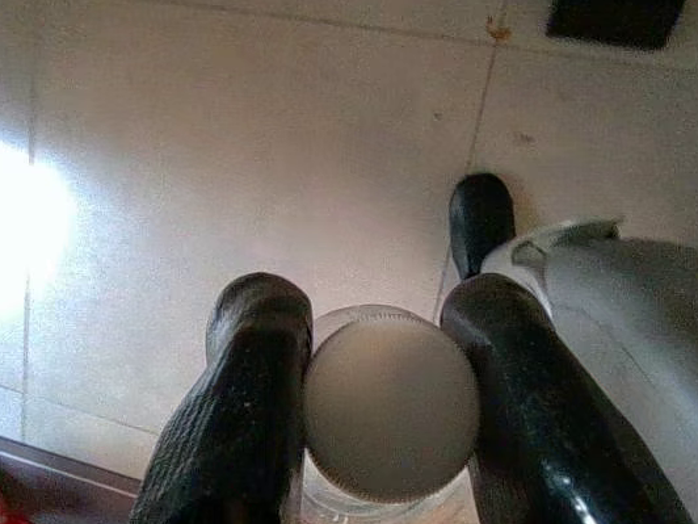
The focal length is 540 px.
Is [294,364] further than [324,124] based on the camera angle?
No

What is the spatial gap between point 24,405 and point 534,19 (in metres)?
0.907

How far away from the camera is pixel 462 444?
77mm

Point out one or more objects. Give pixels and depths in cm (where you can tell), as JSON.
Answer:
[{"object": "round grey lid", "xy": [391, 403], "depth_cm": 7.8}, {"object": "clear jar", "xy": [371, 508]}]

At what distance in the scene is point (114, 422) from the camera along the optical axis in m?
0.798

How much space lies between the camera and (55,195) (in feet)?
2.525

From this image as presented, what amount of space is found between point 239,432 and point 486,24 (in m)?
0.629

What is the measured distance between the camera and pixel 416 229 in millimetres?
646

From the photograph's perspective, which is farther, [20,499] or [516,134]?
[20,499]

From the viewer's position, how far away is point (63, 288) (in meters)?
0.789

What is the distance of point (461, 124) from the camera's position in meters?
0.617

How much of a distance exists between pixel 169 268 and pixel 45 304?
0.754ft

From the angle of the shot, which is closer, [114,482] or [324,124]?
[324,124]

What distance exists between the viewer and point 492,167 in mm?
616

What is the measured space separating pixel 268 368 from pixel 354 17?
2.079 ft

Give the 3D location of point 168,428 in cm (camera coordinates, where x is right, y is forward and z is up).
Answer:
(-2.2, 6.5, -2.0)

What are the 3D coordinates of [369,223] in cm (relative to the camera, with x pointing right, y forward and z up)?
(2.5, 65.7, 4.6)

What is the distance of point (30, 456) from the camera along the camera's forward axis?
2.765 ft
